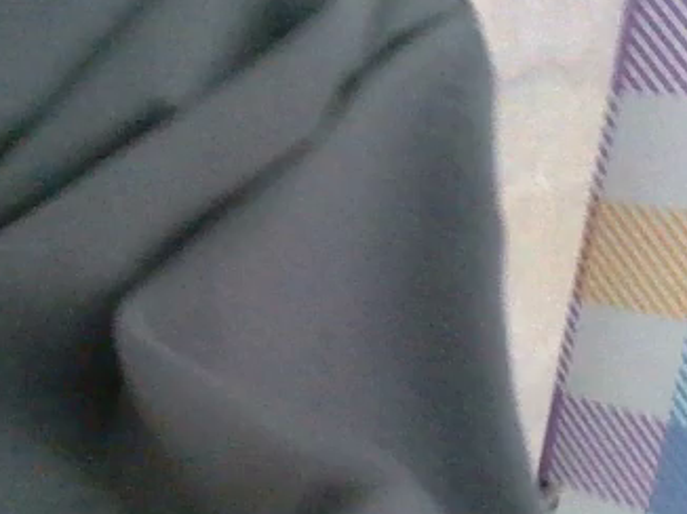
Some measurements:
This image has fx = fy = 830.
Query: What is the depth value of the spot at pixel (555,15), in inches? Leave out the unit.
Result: 20.2
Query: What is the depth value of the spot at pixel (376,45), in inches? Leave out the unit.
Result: 8.1
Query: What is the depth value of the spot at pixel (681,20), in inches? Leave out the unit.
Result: 26.6
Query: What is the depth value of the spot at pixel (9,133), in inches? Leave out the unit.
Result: 6.0
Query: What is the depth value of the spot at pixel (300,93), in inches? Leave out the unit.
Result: 6.9
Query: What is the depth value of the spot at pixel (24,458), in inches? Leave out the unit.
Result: 4.9
